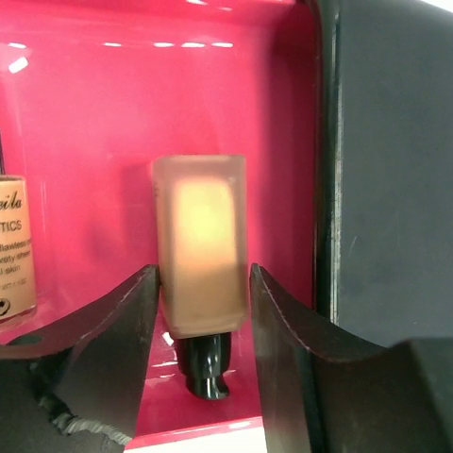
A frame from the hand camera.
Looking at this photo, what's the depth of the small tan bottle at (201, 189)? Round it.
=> Looks like 5 inches.
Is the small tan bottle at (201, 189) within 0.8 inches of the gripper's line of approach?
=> No
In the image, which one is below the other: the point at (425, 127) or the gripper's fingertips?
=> The gripper's fingertips appear below the point at (425, 127) in the image.
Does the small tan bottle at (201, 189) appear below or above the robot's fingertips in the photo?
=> The small tan bottle at (201, 189) appears above the robot's fingertips in the photo.
